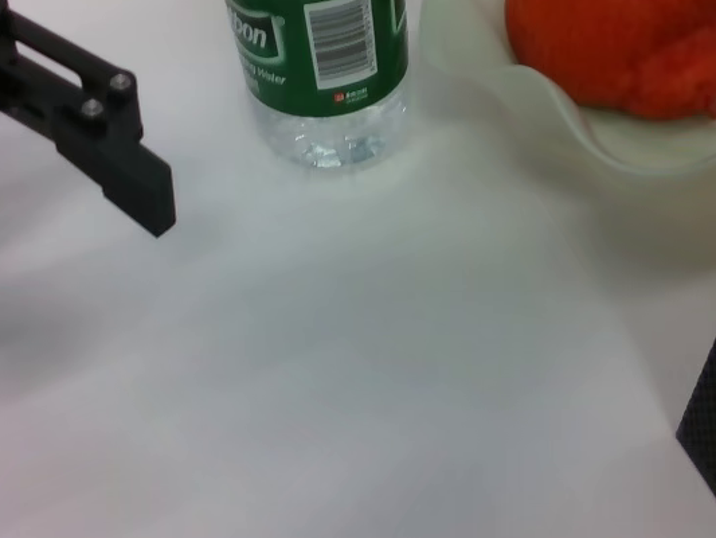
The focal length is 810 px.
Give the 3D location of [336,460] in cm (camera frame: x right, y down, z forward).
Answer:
(-0.6, 5.4, 22.9)

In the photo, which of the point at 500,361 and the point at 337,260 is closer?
the point at 500,361

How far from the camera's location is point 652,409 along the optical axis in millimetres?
229

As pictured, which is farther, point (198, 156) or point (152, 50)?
point (152, 50)

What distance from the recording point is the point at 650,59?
11.00 inches

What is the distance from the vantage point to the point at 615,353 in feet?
0.792

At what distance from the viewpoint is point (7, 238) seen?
29.5cm

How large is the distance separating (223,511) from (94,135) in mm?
104

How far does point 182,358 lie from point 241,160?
8.9 centimetres

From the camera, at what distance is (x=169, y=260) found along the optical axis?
0.925 ft

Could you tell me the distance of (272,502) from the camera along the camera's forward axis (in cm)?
22.3

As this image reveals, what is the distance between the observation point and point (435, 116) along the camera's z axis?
31.6 centimetres

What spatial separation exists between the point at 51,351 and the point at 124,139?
9.3cm

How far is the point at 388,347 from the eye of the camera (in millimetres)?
250

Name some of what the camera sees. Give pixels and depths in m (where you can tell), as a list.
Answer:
- fruit plate (632, 156)
- bottle (317, 43): 0.254 m

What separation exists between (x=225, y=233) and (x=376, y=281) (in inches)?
2.33

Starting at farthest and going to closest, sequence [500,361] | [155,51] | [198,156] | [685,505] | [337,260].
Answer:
[155,51], [198,156], [337,260], [500,361], [685,505]

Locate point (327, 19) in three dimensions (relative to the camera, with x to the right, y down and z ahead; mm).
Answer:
(-9, -76, 248)
